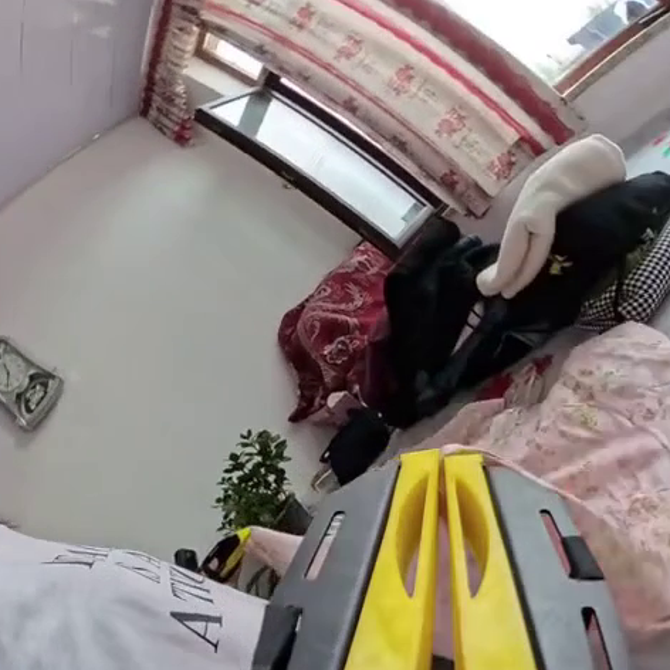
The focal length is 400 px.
(1) How much farther than the point at [435, 392] is the point at [369, 261] from the camera?
Solution: 3.3 feet.
(2) For this image, determine the depth of the point at [304, 118].
Solution: 8.5 feet.
(3) Checking: how far is the point at [317, 169] from my camera right now?
Solution: 8.1 feet.
(4) From where this photo was taken, how far away is the point at [510, 178]?
Solution: 6.1 feet.
(5) How far is the point at [276, 366] from where the picture was taken?
Solution: 7.2 feet.
(6) Can you measure the point at [304, 118] to the point at [317, 169]?
Solution: 1.5 feet.
(7) Range to the point at [74, 375]?
Solution: 6.1 feet.
